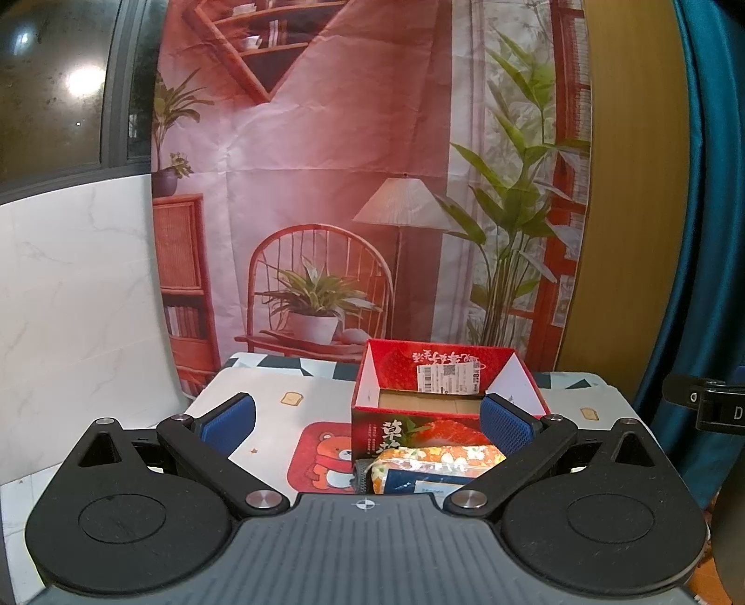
If you measured straight from the red strawberry box seen at 417,393 to the white shipping label seen at 443,379 with a ruler, what would you get, in mm? Answer: About 63 millimetres
Length of the white shipping label seen at 443,379, in mm? Answer: About 129 millimetres
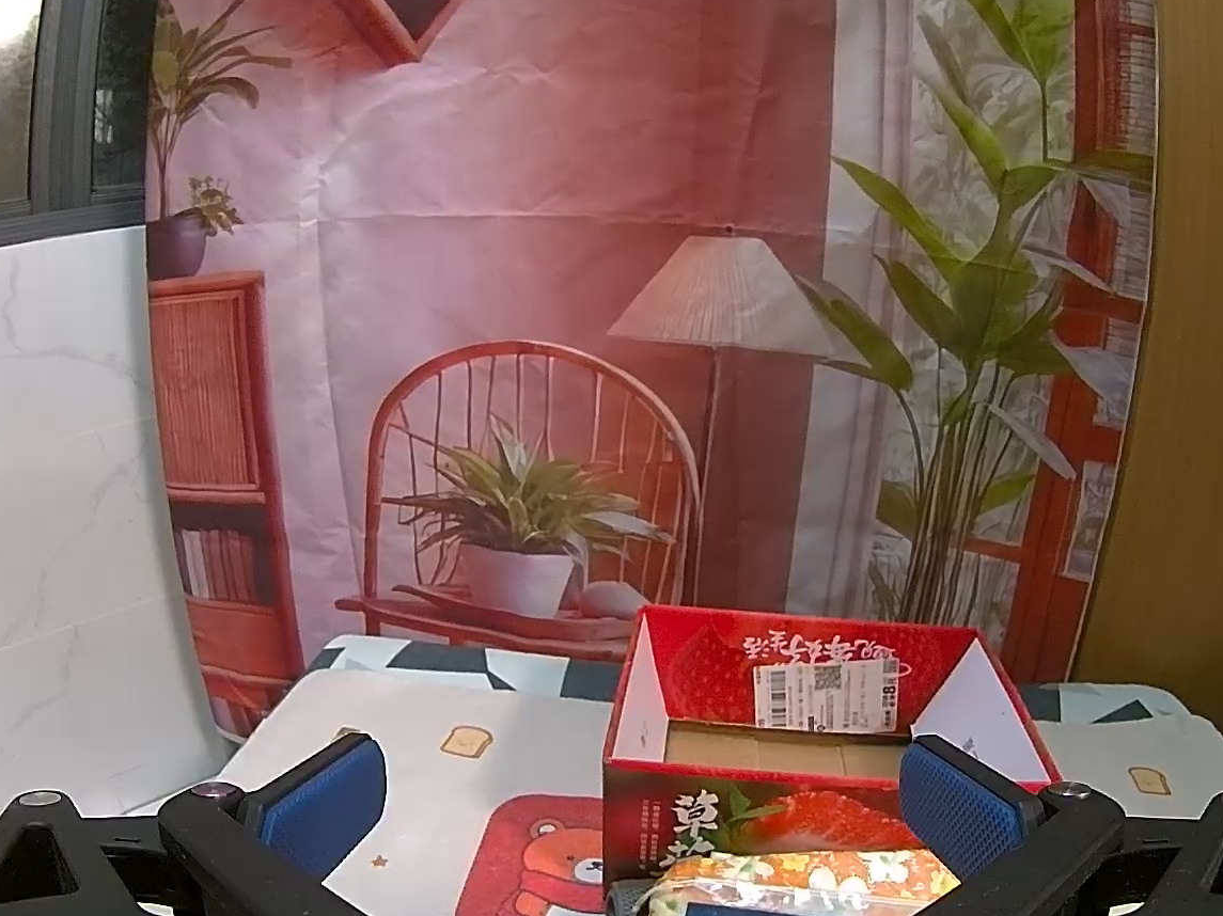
If you measured straight from the white shipping label seen at 816,697 to the red strawberry-print cardboard box seen at 774,784 with a ruler, what would you get, in mm? Answer: About 235 millimetres
